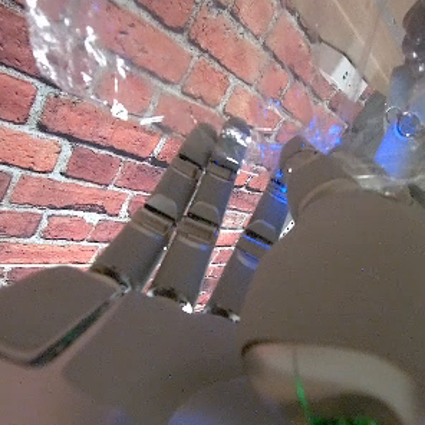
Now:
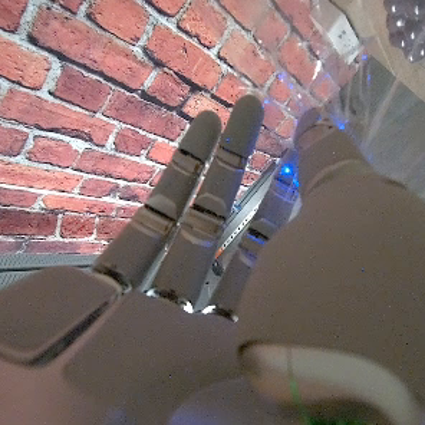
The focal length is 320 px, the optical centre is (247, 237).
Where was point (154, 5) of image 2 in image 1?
[158, 76]
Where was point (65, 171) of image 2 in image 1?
[80, 244]
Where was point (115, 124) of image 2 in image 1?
[127, 193]
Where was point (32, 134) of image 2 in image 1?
[46, 214]
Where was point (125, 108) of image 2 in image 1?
[137, 176]
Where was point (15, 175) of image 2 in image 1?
[30, 255]
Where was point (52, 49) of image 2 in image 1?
[61, 133]
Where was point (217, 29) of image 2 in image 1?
[220, 88]
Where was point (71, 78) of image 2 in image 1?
[81, 157]
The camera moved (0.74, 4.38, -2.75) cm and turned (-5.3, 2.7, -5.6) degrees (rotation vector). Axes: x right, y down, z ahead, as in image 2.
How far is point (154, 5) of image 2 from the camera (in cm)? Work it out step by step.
In image 1: (158, 76)
Lens distortion: small, but non-square pixels can throw off triangulation
Estimated depth ≈ 51.1 cm
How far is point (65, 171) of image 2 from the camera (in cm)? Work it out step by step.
In image 1: (80, 244)
Lens distortion: small, but non-square pixels can throw off triangulation
Estimated depth ≈ 66.4 cm
